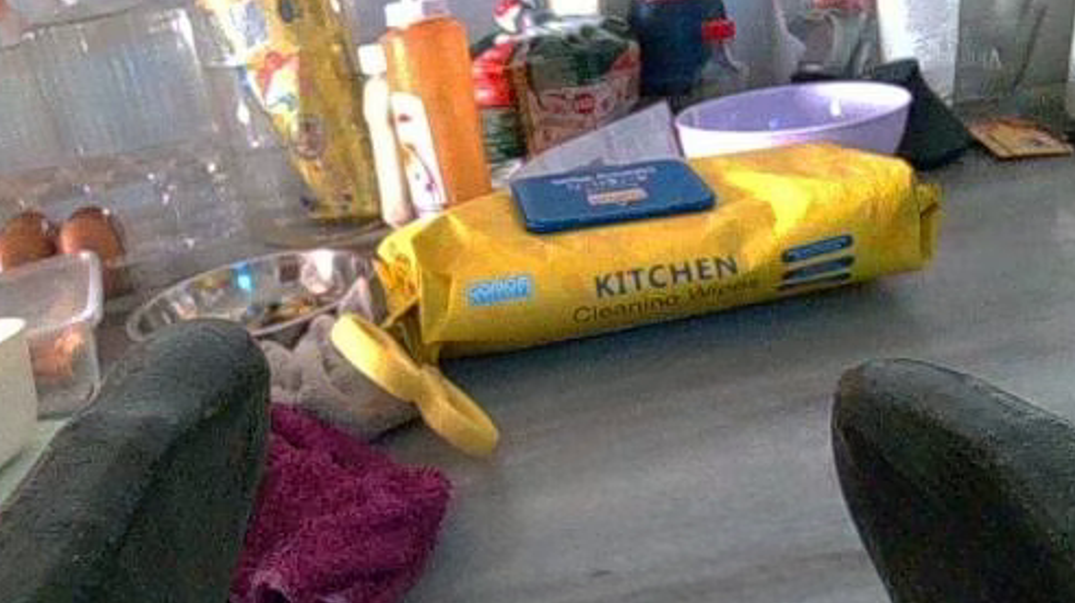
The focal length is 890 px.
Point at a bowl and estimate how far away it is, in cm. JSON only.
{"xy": [868, 125], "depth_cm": 48.8}
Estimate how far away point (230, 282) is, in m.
0.518
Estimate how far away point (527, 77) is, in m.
0.558
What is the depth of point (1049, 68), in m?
0.632
